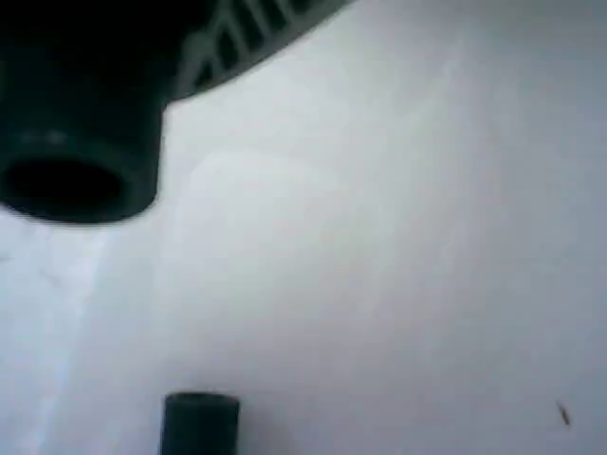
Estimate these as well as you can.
| real distance point (374, 139) to the white foam at (397, 238) | 61 mm. |
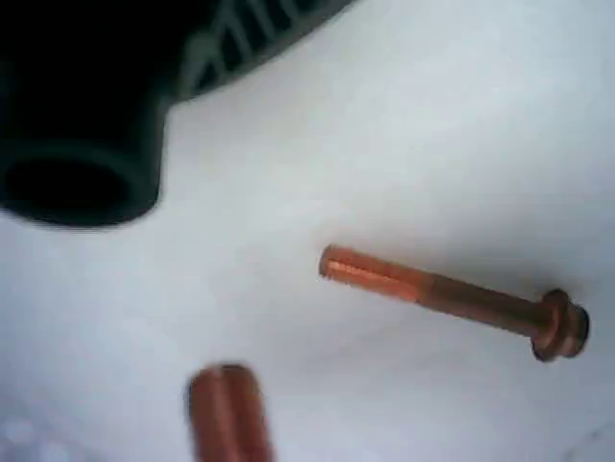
| real distance point (458, 442) to point (450, 422) | 10 mm. |
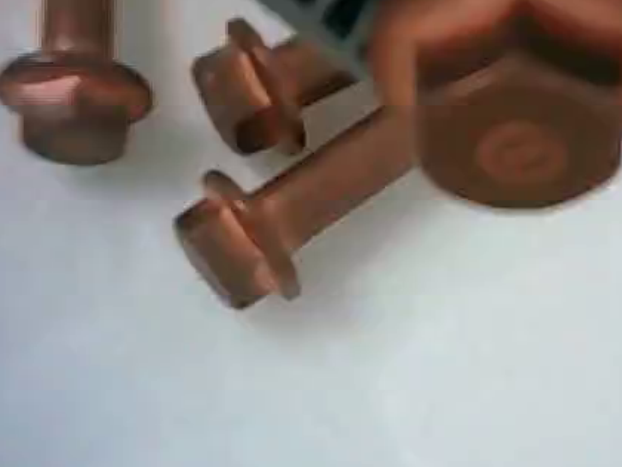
| real distance point (313, 289) to point (176, 196) | 58 mm. |
